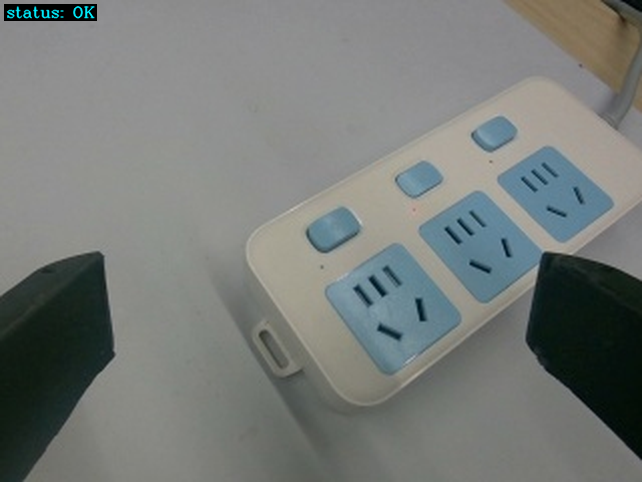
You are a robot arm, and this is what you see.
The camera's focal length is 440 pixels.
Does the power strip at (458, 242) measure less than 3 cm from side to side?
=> no
